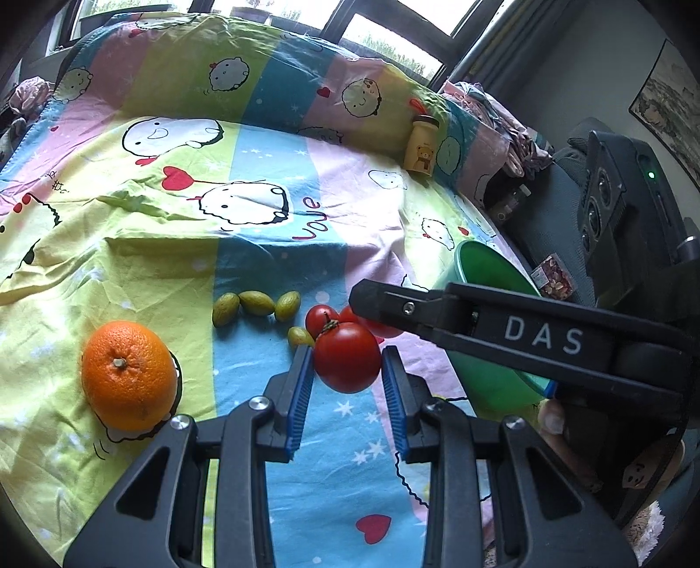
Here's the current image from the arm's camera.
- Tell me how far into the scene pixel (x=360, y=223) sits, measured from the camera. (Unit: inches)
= 13
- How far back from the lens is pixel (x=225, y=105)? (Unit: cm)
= 37
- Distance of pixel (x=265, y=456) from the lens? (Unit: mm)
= 63
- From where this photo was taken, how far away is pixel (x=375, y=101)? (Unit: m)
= 0.47
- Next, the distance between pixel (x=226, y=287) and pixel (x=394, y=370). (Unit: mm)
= 156
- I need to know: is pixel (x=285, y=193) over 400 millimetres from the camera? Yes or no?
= No.
